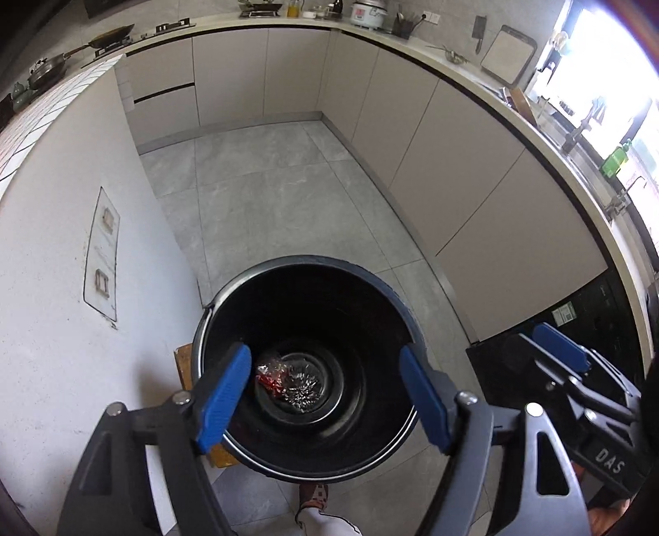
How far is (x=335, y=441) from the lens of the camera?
0.924 ft

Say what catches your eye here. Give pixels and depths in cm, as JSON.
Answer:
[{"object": "steel wool scourer", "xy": [302, 390], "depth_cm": 38.6}, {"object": "black bucket", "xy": [304, 264], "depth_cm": 28.8}]

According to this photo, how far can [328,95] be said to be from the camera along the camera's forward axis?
139.6 cm

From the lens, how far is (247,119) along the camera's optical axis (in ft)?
4.78

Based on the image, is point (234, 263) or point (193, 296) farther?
point (234, 263)

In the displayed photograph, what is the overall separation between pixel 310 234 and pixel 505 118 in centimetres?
95.7

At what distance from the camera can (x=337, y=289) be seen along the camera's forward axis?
32.0 cm

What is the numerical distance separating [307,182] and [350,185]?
0.794 ft

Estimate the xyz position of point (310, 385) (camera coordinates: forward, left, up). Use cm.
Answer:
(39.1, 2.0, -17.2)

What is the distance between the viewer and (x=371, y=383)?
333 millimetres

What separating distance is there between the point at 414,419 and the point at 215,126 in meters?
1.89

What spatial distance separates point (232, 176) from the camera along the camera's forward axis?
1264mm

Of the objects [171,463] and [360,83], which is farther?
[360,83]

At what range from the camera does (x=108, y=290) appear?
238 millimetres

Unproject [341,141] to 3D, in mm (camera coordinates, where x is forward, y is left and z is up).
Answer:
(1524, -128, 946)

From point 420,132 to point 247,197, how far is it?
891 mm

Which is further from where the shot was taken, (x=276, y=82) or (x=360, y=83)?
(x=276, y=82)

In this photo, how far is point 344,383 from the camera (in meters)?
0.38
